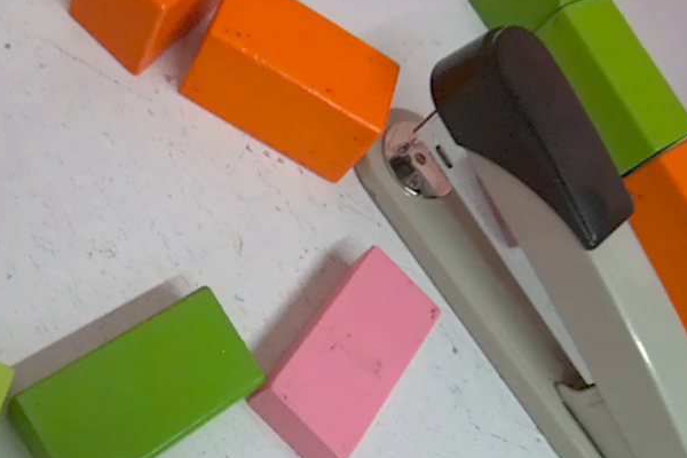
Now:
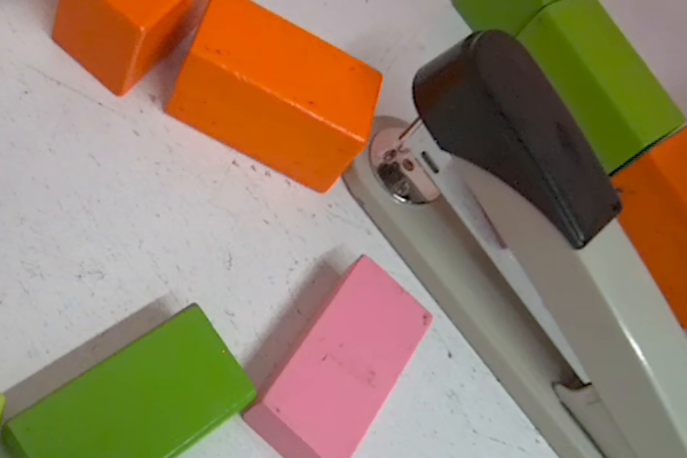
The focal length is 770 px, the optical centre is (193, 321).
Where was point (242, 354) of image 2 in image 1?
[250, 339]
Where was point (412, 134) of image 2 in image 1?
[427, 128]
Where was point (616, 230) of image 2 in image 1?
[627, 233]
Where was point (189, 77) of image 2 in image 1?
[207, 58]
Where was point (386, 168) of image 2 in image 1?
[398, 161]
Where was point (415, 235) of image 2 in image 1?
[425, 229]
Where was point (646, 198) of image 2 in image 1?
[655, 203]
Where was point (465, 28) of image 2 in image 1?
[482, 24]
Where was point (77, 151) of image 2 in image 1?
[91, 128]
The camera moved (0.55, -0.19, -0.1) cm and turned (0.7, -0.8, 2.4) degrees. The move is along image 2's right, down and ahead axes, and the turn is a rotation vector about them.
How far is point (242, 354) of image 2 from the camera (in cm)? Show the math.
In image 1: (250, 339)
Lens distortion: small
Without the rotation = (250, 339) rotated by (-0.7, 0.8, -2.4) degrees = (262, 346)
Disparity in x = 262 - 242 = 20 px
Pixels from centre = 262 - 193 = 69 px
Depth = (focal length * move right - pixels from centre * move ahead) / disparity = (770 * 0.55 - 69 * (-0.1)) / 20 = (423.5 - (-6.9)) / 20 = 430.4 / 20 = 21.5 cm
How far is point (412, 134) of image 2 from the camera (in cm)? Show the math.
In image 1: (427, 128)
Lens distortion: small, but non-square pixels can throw off triangulation
Depth by eye: about 24.2 cm
